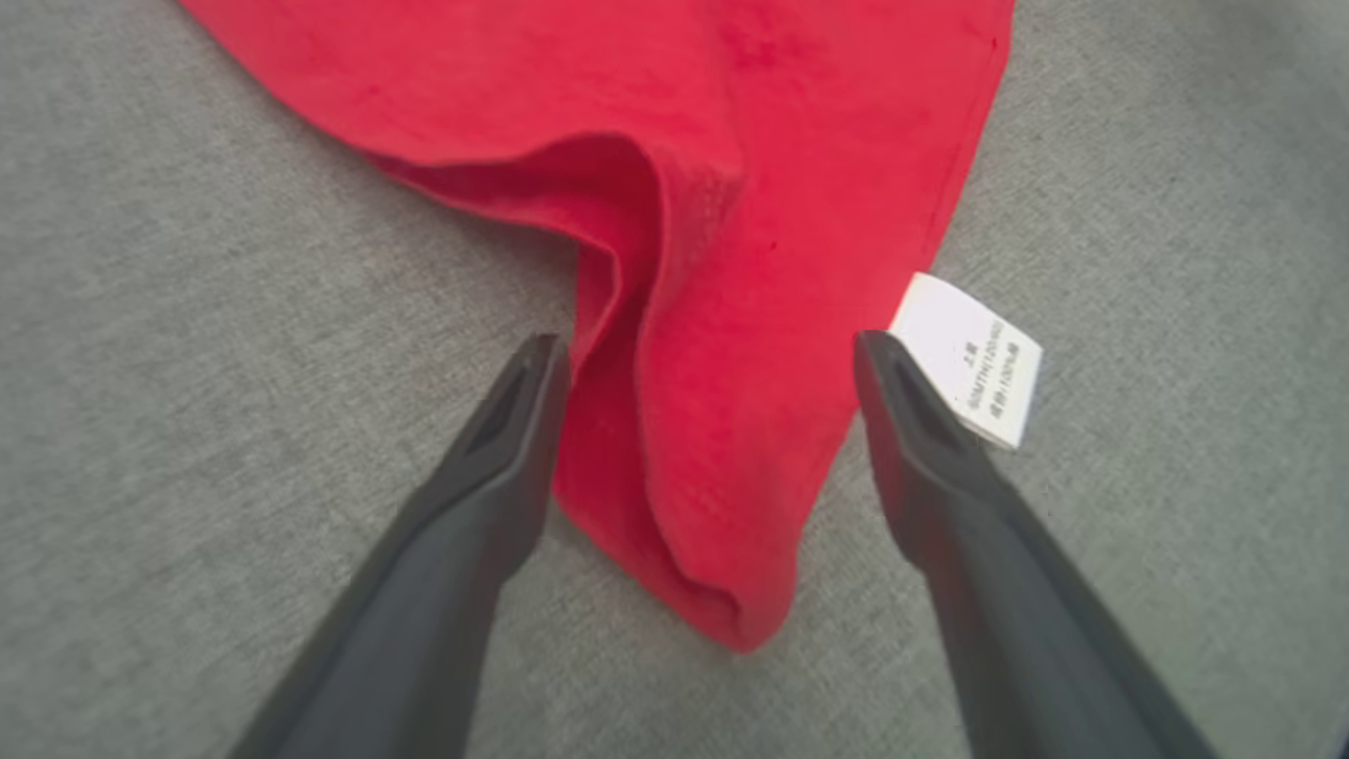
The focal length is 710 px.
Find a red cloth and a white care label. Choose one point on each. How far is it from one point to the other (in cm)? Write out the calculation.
Red cloth: pixel (641, 37), depth ≈ 14.7 cm
White care label: pixel (977, 356), depth ≈ 14.7 cm
Gap in the image plane ≈ 9.6 cm
Depth gap = 14.7 - 14.7 = 0.0 cm
Straight-line distance = sqrt(gap in the image plane^2 + depth gap^2) = sqrt(9.6^2 + 0.0^2) = 9.6 cm
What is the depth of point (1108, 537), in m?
0.14
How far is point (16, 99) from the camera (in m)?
0.13
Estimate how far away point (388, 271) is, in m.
0.13
